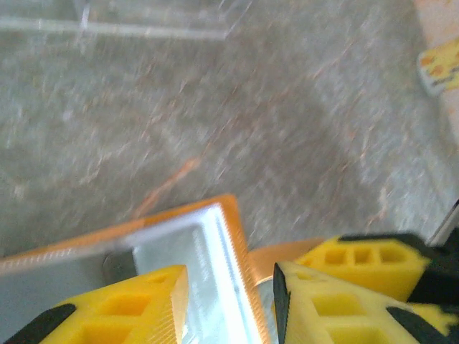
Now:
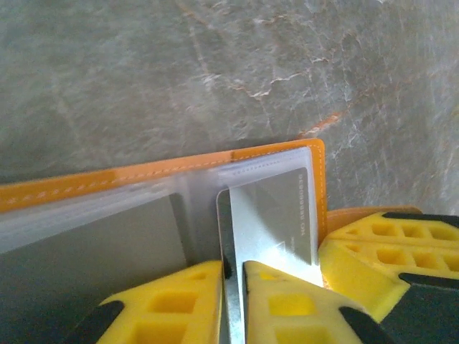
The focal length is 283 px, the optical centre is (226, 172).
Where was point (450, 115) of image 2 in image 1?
[351, 102]
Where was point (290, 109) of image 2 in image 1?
[129, 177]
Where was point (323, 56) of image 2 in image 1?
[161, 113]
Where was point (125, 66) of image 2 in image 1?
out of view
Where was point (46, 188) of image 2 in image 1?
out of view
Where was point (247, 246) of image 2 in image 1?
hidden
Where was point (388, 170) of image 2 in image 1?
[279, 184]
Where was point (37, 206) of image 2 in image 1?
out of view
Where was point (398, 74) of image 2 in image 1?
[268, 91]
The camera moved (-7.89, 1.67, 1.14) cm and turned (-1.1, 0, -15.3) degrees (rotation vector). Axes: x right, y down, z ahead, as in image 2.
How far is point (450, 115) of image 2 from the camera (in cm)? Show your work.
Same point in image 1: (351, 102)
Lens distortion: small
Without the rotation = (351, 102) rotated by (1.1, 0, 15.3) degrees = (366, 132)
Parallax in x = 366 - 450 = -84 px
Pixels from centre = 366 - 226 = 140 px
Depth = (focal length * move right - pixels from centre * move ahead) / parallax = (283 * (-7.89) - 140 * 1.14) / (-84) = (-2232.87 - 159.6) / (-84) = -2392.47 / (-84) = 28.5 cm
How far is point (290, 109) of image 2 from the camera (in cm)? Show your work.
Same point in image 1: (129, 177)
Lens distortion: small
Without the rotation = (129, 177) rotated by (1.1, 0, 15.3) degrees = (132, 146)
Parallax in x = 132 - 290 = -158 px
Pixels from centre = 132 - 226 = -94 px
Depth = (focal length * move right - pixels from centre * move ahead) / parallax = (283 * (-7.89) - (-94) * 1.14) / (-158) = (-2232.87 - (-107.16)) / (-158) = -2125.71 / (-158) = 13.5 cm
